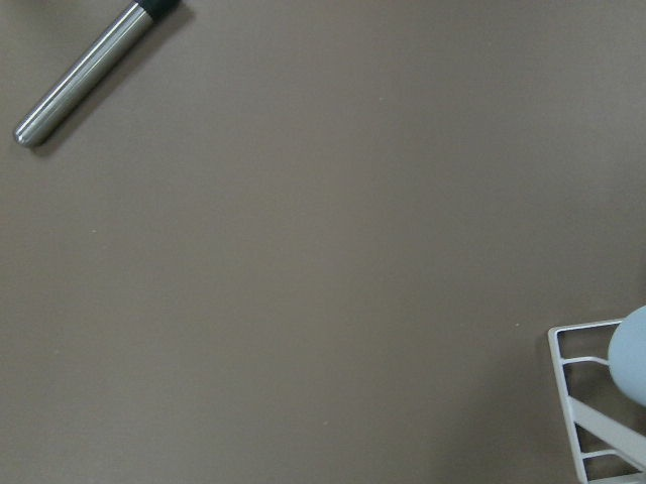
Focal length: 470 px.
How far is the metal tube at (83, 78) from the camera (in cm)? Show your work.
Actual size ≈ 2.6 cm
Endpoints: (72, 67), (93, 87)
Size in the image = √((93 - 72)² + (87 - 67)²) = 29 px
Distance = focal length × actual size / size in the image = 470 × 2.6 / 29 = 42.1 cm
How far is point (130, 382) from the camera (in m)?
0.42
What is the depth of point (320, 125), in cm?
42.8
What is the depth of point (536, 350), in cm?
39.8
